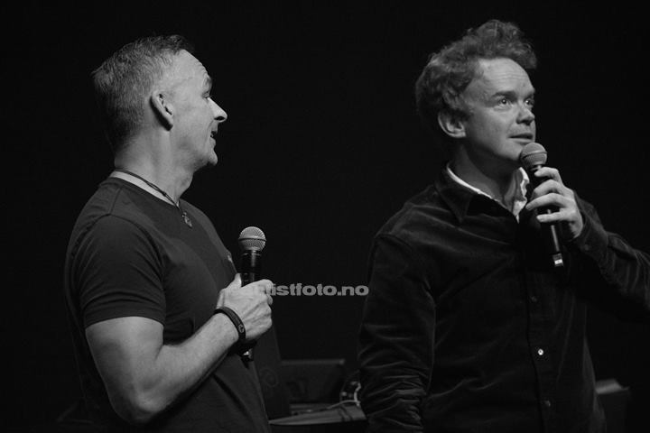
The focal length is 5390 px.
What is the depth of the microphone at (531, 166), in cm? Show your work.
Opposite edges: (533, 142), (554, 267)
Actual size parallel to the image plane ≈ 23.8 cm
Apparent size = √((554 − 533)² + (267 − 142)²) = 127 px
Depth = focal length × actual size / apparent size = 5390 × 23.8 / 127 = 1010.1 cm
